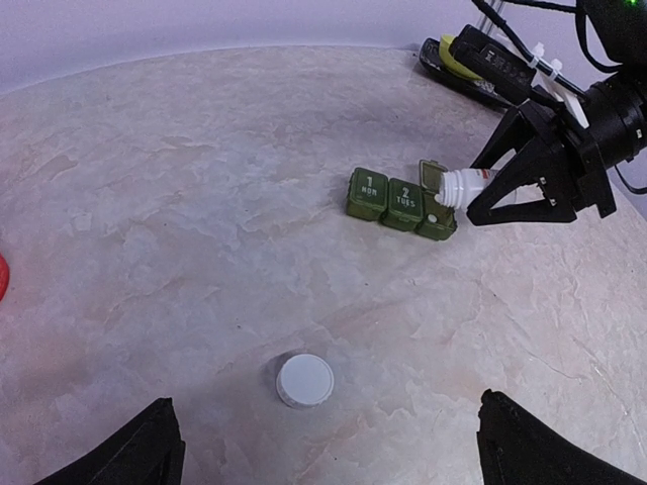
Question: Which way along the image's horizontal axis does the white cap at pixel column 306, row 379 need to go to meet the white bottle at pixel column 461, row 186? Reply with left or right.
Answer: right

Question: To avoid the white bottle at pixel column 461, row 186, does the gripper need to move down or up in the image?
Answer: down

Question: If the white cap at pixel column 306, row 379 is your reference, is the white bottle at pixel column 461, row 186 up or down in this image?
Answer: up

